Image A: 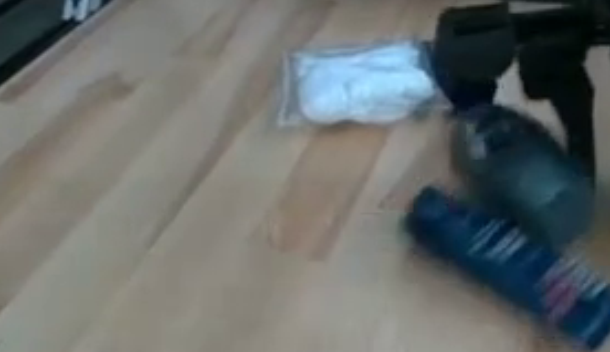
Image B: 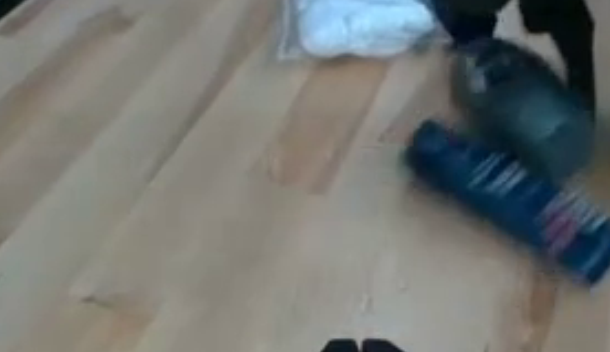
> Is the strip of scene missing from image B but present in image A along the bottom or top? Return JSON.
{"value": "top"}
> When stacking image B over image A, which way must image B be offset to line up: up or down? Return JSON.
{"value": "down"}
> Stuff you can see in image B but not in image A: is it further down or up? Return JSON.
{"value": "down"}
